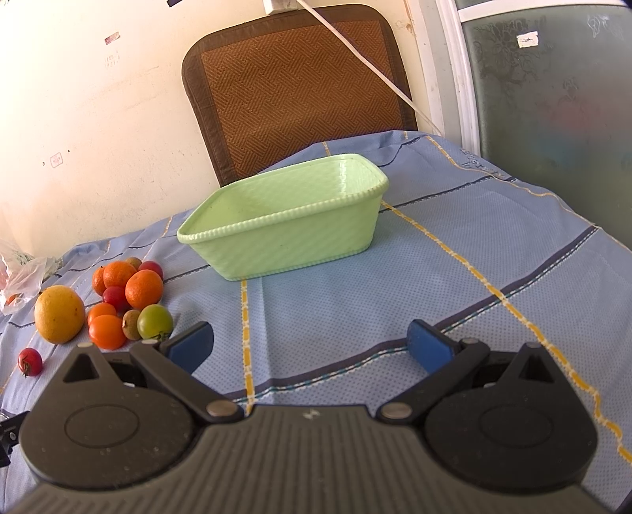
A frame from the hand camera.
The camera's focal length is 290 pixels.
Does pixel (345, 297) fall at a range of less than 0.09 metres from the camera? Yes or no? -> No.
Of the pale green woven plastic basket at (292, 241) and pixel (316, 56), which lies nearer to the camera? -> That would be the pale green woven plastic basket at (292, 241).
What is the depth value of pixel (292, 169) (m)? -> I'd estimate 0.35 metres.
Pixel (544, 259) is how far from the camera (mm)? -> Maybe 162 millimetres.
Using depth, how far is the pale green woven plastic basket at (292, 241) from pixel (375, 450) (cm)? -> My estimate is 18 centimetres.
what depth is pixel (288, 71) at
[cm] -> Maybe 42 centimetres.
